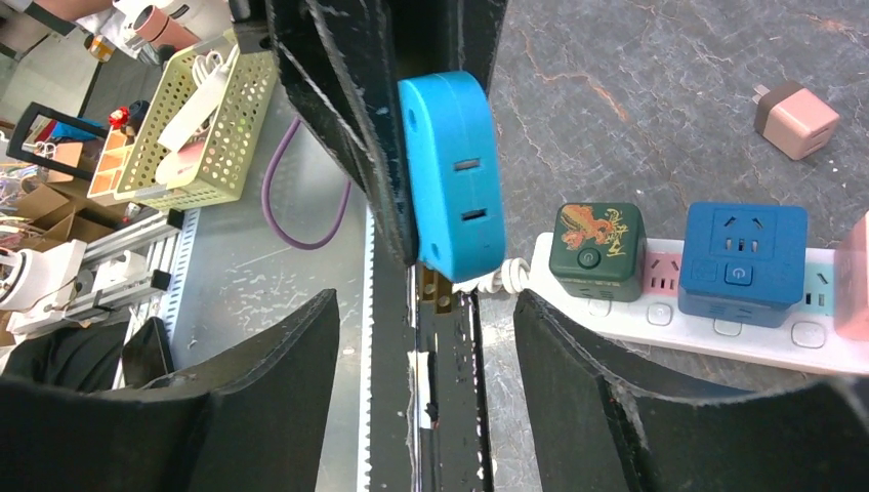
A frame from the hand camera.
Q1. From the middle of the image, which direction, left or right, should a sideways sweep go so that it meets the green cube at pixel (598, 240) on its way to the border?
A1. right

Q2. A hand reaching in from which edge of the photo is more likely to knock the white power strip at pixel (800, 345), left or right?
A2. right

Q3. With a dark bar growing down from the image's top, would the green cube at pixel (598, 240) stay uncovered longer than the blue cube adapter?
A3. yes

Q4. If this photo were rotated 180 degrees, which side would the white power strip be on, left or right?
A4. left

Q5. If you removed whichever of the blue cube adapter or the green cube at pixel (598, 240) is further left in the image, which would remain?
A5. the green cube

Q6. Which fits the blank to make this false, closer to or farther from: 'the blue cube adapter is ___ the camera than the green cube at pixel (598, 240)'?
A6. farther from

